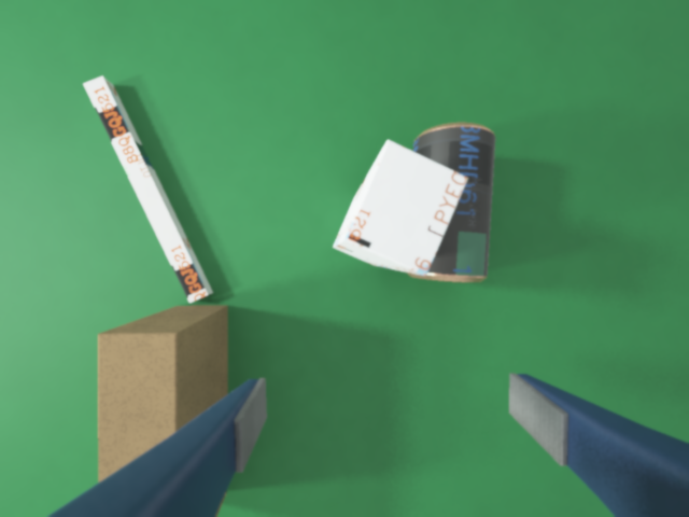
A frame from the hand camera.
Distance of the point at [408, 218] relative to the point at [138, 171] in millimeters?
244 mm
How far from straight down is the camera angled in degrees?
4°
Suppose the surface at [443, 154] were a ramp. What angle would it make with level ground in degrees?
35°
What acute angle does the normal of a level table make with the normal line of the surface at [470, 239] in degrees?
8°
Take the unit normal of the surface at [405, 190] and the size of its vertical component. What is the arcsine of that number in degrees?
90°
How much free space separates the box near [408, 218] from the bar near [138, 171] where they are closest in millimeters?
119 mm
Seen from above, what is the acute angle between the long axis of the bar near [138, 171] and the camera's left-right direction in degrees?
65°
